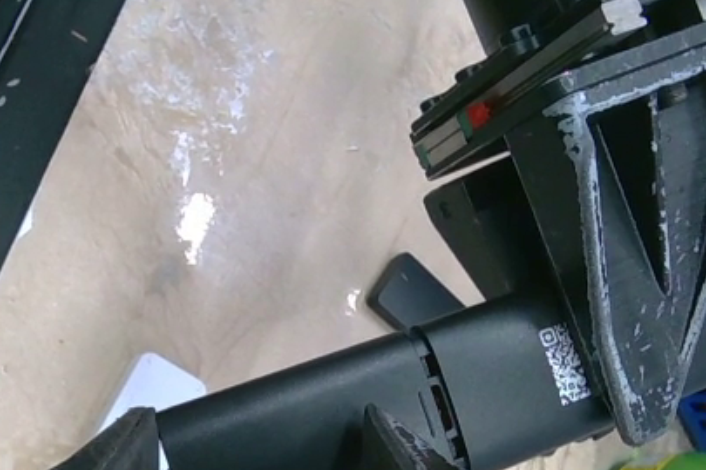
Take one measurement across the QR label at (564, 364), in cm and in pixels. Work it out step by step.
True size ≈ 1.8 cm
Edges: (552, 328), (577, 401)
Size in pixels = √((577 − 552)² + (401 − 328)²) = 77 px
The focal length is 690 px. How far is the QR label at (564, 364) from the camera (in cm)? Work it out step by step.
Depth = focal length × true size ÷ size in pixels = 690 × 1.8 ÷ 77 = 16.1 cm
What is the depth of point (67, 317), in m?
0.310
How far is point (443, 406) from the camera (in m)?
0.158
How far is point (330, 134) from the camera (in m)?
0.383
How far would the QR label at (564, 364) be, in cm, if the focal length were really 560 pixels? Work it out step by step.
Depth = focal length × true size ÷ size in pixels = 560 × 1.8 ÷ 77 = 13.1 cm
